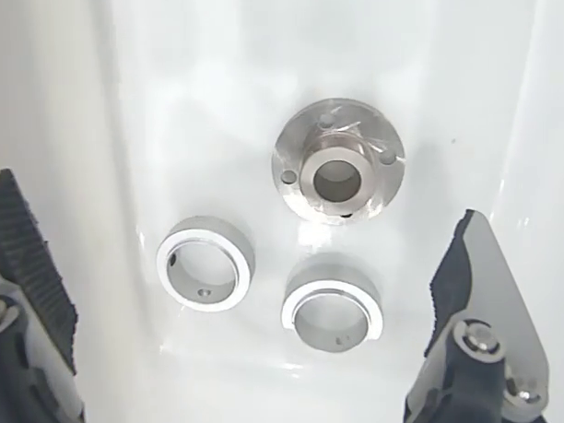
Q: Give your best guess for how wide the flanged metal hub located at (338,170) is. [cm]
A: 5.5
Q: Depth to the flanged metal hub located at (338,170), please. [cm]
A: 17.9
